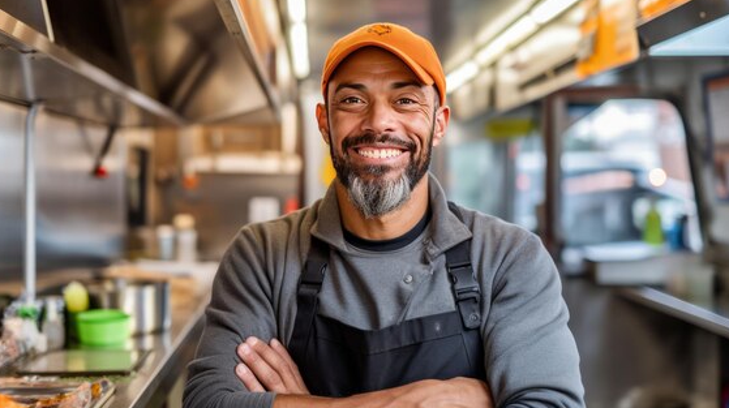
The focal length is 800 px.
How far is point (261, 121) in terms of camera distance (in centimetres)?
538

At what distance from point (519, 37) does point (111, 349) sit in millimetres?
3462

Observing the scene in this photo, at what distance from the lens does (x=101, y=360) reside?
2450 mm

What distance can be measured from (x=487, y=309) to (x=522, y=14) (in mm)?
3187

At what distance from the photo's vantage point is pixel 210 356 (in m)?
1.81

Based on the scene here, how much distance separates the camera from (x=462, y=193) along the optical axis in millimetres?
8483

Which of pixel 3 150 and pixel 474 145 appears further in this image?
pixel 474 145

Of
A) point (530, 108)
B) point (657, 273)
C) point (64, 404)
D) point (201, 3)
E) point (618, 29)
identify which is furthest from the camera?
point (530, 108)

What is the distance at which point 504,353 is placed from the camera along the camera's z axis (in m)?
1.78

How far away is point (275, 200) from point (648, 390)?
10.0 feet

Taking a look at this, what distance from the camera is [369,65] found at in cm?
187

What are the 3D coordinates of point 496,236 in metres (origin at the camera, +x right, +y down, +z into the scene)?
(0.32, 0.08, 1.92)

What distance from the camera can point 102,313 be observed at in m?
2.77

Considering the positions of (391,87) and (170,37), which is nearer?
(391,87)

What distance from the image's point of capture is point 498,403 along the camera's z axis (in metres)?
1.75

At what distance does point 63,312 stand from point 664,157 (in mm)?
5614

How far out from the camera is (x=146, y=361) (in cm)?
248

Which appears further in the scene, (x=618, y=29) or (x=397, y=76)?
(x=618, y=29)

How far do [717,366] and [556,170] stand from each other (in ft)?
4.62

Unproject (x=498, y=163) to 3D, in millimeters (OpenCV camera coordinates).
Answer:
(1285, -387, 7662)

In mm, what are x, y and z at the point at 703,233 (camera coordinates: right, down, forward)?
(1906, 169, 4496)

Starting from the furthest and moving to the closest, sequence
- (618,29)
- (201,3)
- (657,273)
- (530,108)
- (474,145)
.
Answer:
(474,145)
(530,108)
(657,273)
(618,29)
(201,3)

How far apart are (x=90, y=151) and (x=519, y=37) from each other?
274 centimetres
